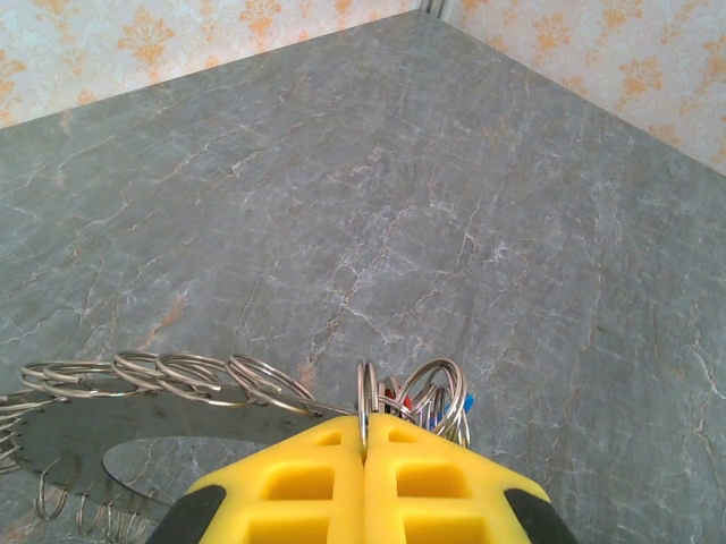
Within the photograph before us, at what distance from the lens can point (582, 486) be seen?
0.274 m

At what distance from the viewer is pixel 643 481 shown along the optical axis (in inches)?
11.12

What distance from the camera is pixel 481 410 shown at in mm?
293

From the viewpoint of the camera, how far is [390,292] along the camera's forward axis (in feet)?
1.120

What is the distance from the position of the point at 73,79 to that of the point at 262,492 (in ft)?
1.556

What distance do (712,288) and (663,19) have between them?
0.367 metres

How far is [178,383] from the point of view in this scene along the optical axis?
11.4 cm

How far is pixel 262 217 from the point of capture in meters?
0.367

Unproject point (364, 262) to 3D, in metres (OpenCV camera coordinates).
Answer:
(0.006, -0.009, 0.356)

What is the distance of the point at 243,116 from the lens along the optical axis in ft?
1.466

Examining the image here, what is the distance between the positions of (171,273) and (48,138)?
18.8cm

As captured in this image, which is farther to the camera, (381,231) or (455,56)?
(455,56)

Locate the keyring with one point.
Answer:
(160, 391)

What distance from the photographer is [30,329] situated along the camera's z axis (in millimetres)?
275

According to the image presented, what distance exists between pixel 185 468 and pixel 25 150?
30.5 centimetres

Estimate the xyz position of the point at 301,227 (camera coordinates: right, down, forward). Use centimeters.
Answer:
(-4.6, -3.8, 36.7)

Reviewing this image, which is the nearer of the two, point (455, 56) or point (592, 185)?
point (592, 185)

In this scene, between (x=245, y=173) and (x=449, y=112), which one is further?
(x=449, y=112)
